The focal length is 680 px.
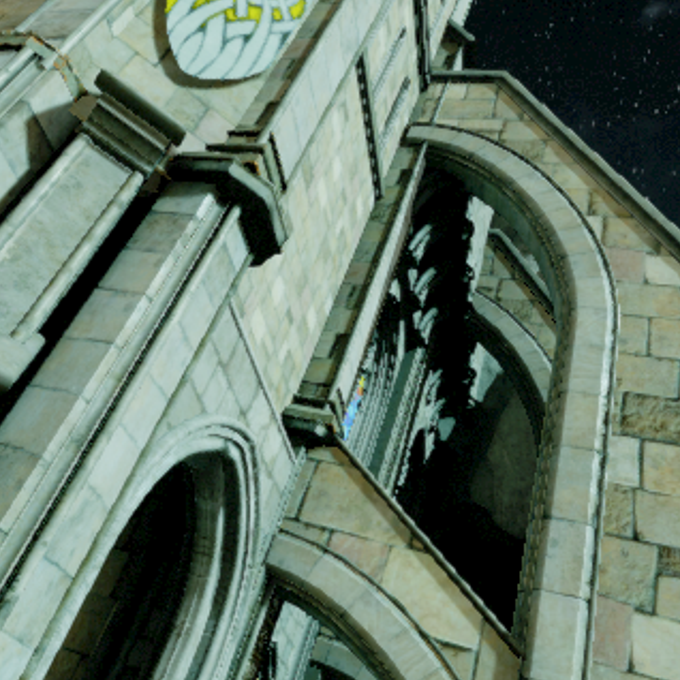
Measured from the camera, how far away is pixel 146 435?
16.8 feet

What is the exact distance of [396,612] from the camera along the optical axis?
7.62m

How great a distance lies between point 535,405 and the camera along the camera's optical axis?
46.1ft

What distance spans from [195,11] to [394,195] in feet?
19.4

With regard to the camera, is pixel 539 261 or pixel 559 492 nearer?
pixel 559 492

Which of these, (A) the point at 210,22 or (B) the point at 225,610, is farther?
(B) the point at 225,610

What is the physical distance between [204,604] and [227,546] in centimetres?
65

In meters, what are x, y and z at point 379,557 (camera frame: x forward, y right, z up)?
(8.06, 0.44, -2.54)

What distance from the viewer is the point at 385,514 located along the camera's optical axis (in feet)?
27.5

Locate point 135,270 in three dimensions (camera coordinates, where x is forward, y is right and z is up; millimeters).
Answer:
(5380, -1648, 555)

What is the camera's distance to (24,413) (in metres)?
4.59

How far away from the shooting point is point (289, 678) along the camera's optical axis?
1104 cm

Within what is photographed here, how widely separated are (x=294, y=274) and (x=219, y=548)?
11.8 ft

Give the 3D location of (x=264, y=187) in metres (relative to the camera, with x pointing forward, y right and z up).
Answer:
(6.03, -0.69, 1.35)

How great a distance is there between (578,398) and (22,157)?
6.97 m

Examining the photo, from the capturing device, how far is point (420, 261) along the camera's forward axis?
14853mm

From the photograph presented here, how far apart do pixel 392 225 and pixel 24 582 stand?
8806 mm

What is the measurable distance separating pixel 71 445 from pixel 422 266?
11.5 meters

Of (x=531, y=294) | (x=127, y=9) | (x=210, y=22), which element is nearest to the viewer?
(x=127, y=9)

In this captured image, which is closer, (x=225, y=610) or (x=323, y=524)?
(x=225, y=610)

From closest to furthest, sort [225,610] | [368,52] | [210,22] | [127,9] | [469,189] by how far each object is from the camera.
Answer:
[127,9] < [210,22] < [225,610] < [368,52] < [469,189]

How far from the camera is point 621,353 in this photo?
9356 mm

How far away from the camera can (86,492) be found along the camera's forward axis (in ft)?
14.8
